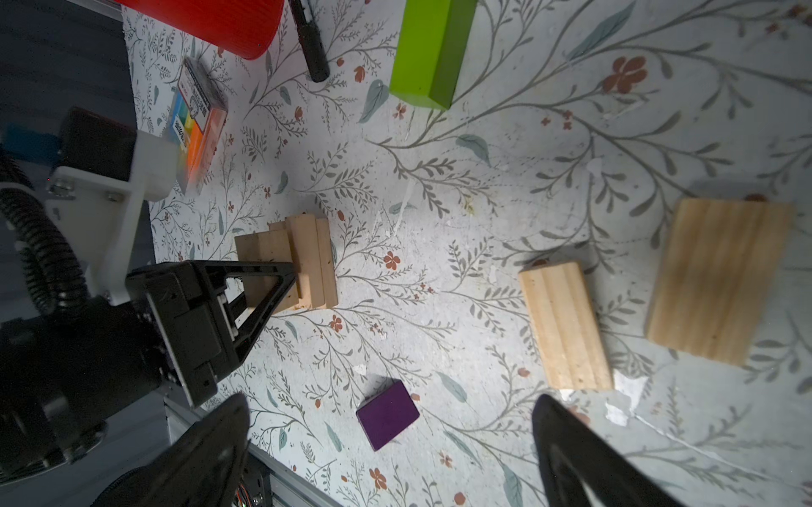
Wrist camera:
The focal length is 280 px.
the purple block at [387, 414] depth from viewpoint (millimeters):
218
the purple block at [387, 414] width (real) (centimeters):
4
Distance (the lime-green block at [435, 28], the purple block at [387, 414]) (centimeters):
24
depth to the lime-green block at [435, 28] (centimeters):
15
